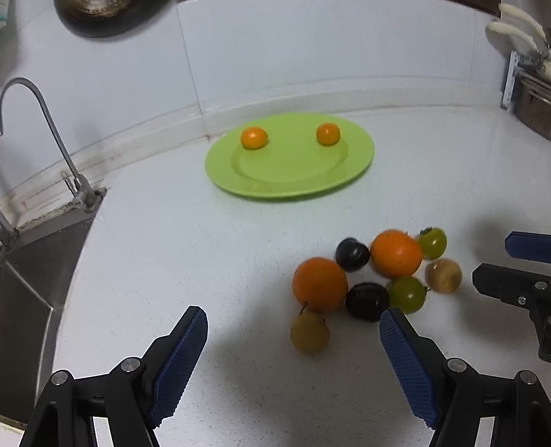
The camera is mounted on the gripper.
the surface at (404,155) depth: 33.0 cm.
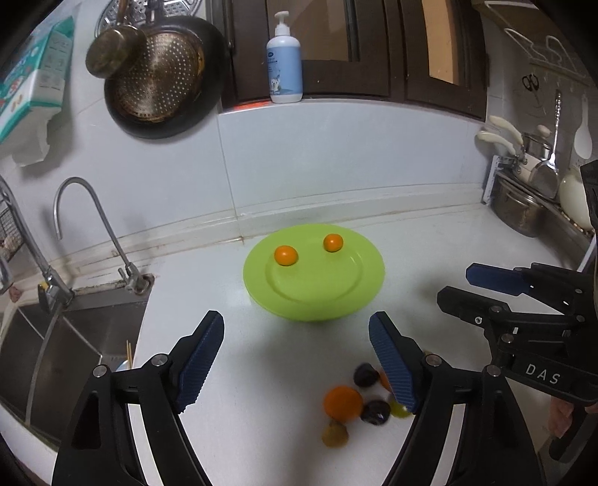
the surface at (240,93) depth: 34.7 cm.
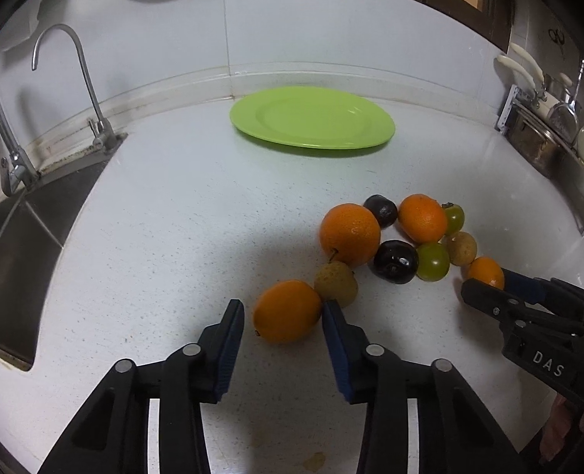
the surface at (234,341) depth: 9.1 cm.
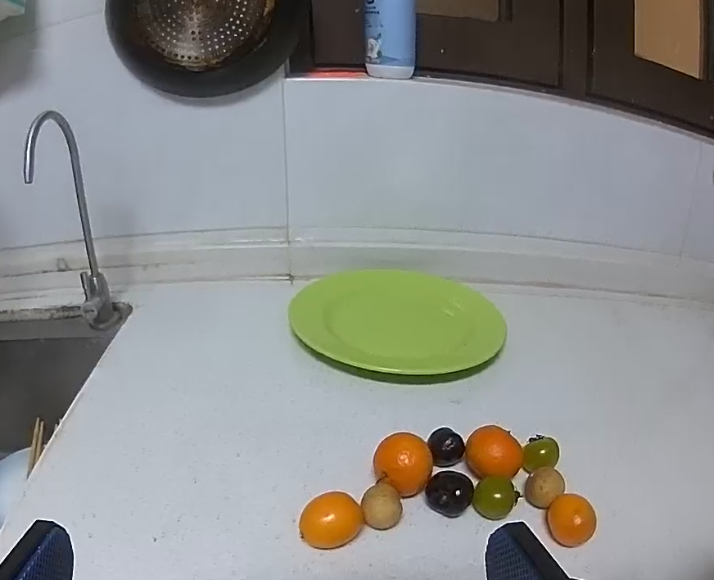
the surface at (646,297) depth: 65.4 cm.
